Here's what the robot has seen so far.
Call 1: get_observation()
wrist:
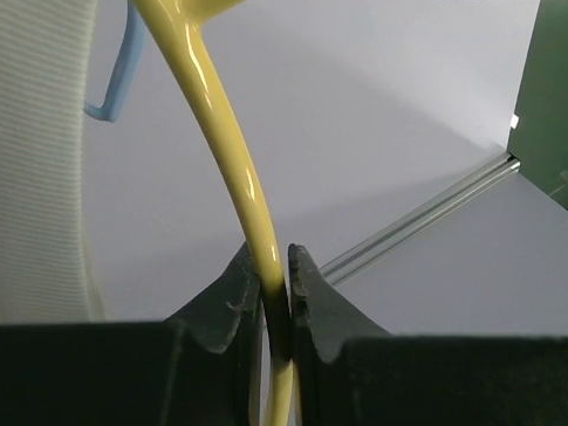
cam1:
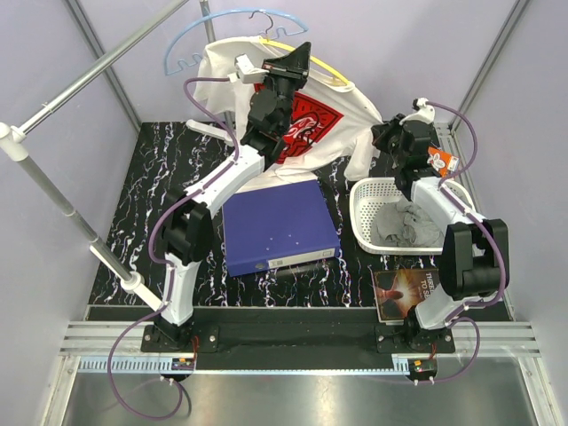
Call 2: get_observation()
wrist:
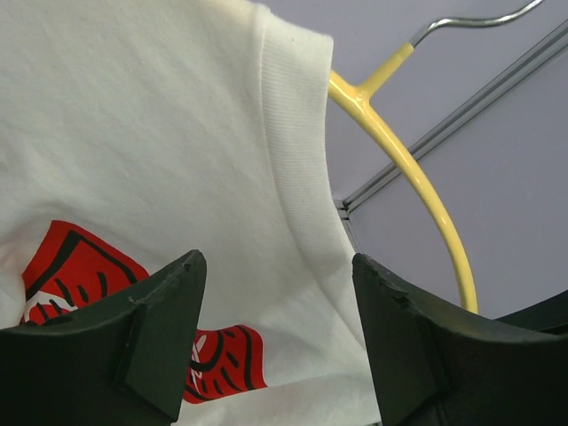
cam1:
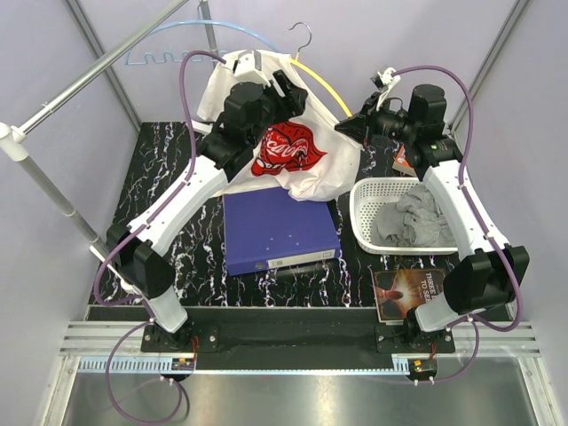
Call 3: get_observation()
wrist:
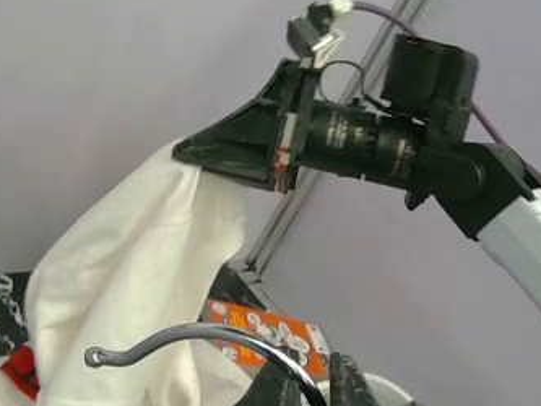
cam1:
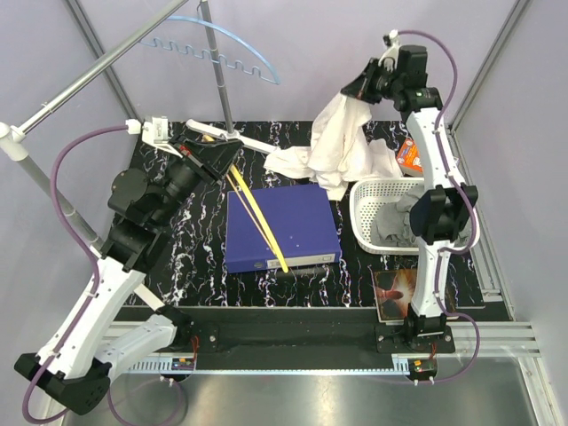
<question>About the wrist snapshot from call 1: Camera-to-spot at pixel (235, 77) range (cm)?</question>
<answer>41 cm</answer>
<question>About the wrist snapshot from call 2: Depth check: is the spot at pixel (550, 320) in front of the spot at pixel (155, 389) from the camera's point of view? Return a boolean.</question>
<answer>false</answer>
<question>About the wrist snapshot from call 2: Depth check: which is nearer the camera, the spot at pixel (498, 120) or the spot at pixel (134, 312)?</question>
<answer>the spot at pixel (134, 312)</answer>
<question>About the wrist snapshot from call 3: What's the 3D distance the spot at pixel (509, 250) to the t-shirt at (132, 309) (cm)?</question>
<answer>30 cm</answer>
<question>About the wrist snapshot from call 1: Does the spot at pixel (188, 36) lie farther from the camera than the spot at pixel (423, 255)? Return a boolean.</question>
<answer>false</answer>
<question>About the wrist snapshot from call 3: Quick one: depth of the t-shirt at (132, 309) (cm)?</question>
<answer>53 cm</answer>
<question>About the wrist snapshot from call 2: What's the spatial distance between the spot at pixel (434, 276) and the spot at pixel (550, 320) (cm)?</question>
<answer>57 cm</answer>
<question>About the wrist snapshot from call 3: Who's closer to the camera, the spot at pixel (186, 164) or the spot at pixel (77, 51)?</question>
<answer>the spot at pixel (186, 164)</answer>
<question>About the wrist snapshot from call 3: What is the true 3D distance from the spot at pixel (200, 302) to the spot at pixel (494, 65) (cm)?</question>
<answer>54 cm</answer>
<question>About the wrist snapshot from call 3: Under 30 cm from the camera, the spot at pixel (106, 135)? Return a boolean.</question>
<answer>false</answer>
